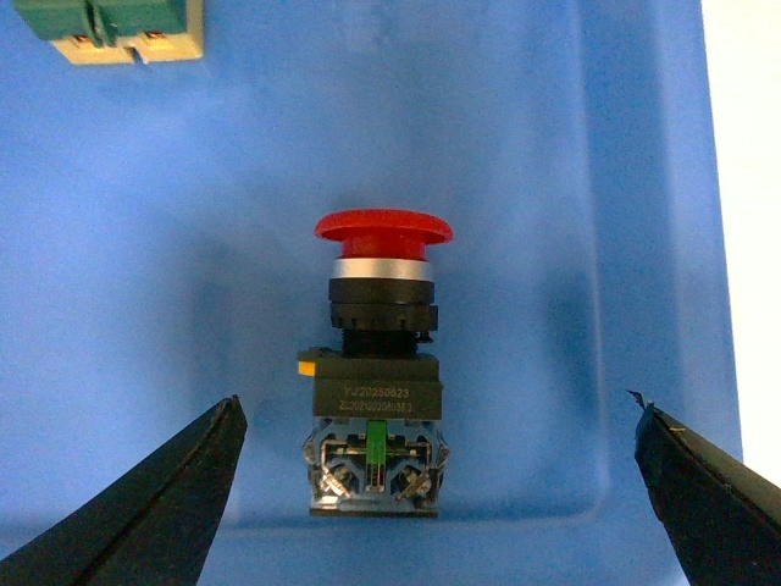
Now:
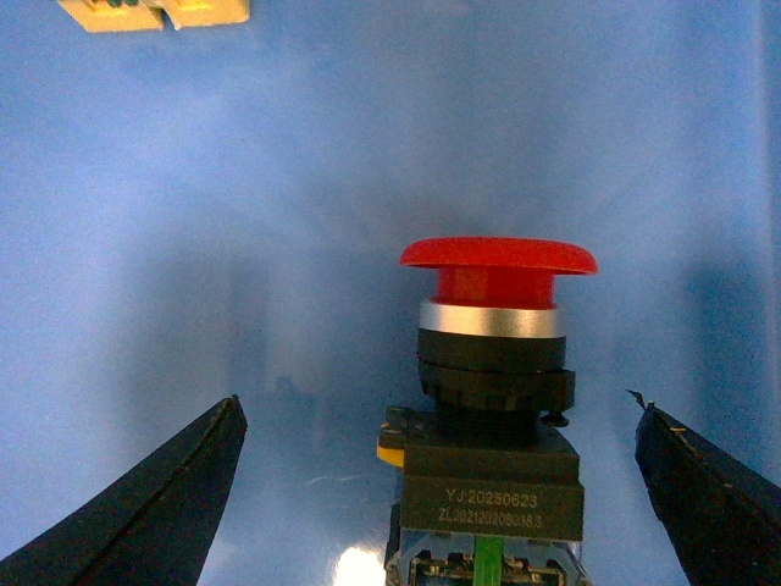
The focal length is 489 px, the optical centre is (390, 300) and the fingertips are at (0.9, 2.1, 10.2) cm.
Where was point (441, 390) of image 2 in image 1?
[342, 320]
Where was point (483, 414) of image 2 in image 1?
[372, 335]
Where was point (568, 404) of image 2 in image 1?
[432, 328]
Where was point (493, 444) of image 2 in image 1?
[379, 355]
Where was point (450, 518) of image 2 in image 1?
[348, 407]
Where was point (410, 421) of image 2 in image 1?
[323, 349]
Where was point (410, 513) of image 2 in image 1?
[319, 405]
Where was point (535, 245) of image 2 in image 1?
[407, 215]
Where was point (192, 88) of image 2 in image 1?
[159, 111]
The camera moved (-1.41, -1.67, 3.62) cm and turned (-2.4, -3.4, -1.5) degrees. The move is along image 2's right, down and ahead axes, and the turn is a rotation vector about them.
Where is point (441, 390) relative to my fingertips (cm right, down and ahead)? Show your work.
In image 1: (342, 320)
Lens distortion: small
Corrected for the turn = (342, 320) rotated by (2.4, 3.4, 1.5) degrees = (371, 299)
Parallax in y = 299 − 390 = -91 px
Pixels from centre = 299 − 300 = -1 px
Depth = (focal length × move down − pixels from centre × move ahead) ÷ parallax = (489 × (-1.67) − (-1) × 3.62) ÷ (-91) = (-816.63 − (-3.62)) ÷ (-91) = -813.01 ÷ (-91) = 8.9 cm
Right of the camera = (x − centre x) × depth ÷ focal length = (441 − 390) × 8.9 ÷ 489 = 0.9 cm
Down from the camera = (y − centre y) × depth ÷ focal length = (390 − 300) × 8.9 ÷ 489 = 1.6 cm
Offset = (right, down, depth) − fingertips = (0.9, 1.6, 8.9) − (0.9, 2.1, 10.2) = (0.0, -0.5, -1.3) cm
Would closing now pinch that exact spot? maybe
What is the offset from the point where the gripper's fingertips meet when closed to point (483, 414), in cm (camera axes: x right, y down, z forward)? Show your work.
In image 1: (372, 335)
Lens distortion: small
Corrected for the turn = (372, 335) rotated by (2.4, 3.4, 1.5) degrees = (400, 314)
Parallax in y = 314 − 414 = -100 px
Pixels from centre = 314 − 300 = 14 px
Depth = (focal length × move down − pixels from centre × move ahead) ÷ parallax = (489 × (-1.67) − 14 × 3.62) ÷ (-100) = (-816.63 − 50.68) ÷ (-100) = -867.31 ÷ (-100) = 8.7 cm
Right of the camera = (x − centre x) × depth ÷ focal length = (483 − 390) × 8.7 ÷ 489 = 1.7 cm
Down from the camera = (y − centre y) × depth ÷ focal length = (414 − 300) × 8.7 ÷ 489 = 2.0 cm
Offset = (right, down, depth) − fingertips = (1.7, 2.0, 8.7) − (0.9, 2.1, 10.2) = (0.8, -0.1, -1.5) cm
Would closing now pinch that exact spot? yes
